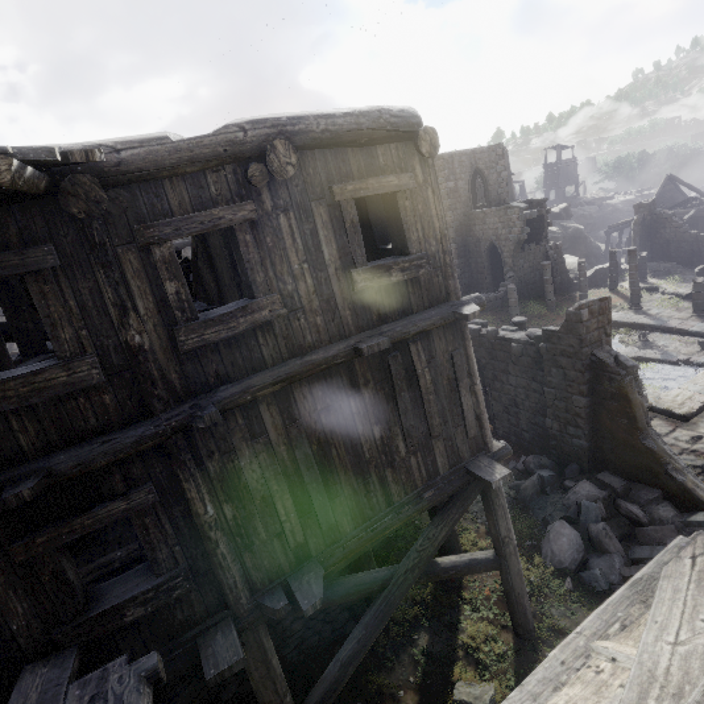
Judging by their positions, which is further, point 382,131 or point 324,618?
point 324,618

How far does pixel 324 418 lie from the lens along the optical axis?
5.85m

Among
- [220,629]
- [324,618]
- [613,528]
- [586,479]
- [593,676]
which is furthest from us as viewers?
[586,479]

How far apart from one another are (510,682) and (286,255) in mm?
8583

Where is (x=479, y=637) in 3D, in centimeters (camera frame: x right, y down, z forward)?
(263, 586, 879)

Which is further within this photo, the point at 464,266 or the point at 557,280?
the point at 464,266

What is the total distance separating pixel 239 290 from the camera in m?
9.69

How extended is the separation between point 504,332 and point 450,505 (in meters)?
8.49

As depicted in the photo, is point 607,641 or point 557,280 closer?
point 607,641

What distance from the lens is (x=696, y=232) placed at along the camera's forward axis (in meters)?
32.6

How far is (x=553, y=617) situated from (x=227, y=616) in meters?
7.06

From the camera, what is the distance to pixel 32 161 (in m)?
3.22

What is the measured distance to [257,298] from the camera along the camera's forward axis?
520cm

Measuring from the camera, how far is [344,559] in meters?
6.25

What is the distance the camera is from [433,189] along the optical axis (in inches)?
244

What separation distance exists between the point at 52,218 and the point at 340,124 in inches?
135

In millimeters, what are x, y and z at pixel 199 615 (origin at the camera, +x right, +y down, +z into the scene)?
(-1903, 3287, 5423)

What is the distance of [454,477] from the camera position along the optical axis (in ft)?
23.4

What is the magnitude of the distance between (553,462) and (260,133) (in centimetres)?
1229

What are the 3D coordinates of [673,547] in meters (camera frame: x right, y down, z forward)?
(2.76, 1.68, 3.61)

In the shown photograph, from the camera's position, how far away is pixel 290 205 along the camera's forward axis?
525 cm

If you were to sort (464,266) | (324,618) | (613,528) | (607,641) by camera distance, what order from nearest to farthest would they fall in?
(607,641), (324,618), (613,528), (464,266)

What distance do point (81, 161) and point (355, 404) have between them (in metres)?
4.15
